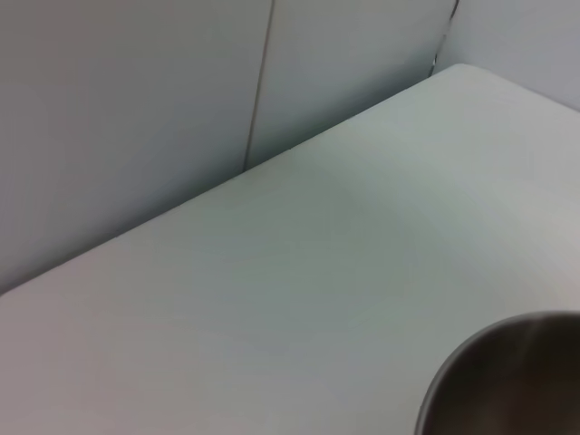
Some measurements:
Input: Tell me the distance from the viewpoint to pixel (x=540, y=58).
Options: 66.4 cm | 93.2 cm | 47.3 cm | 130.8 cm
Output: 66.4 cm
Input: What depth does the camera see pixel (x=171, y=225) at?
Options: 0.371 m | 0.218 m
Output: 0.371 m
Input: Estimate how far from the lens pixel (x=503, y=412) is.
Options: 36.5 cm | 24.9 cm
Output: 24.9 cm
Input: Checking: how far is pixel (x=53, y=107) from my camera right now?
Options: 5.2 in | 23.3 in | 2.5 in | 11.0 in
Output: 11.0 in
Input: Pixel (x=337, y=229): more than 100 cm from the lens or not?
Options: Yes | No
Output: No
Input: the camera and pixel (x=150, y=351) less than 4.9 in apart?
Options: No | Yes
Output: No
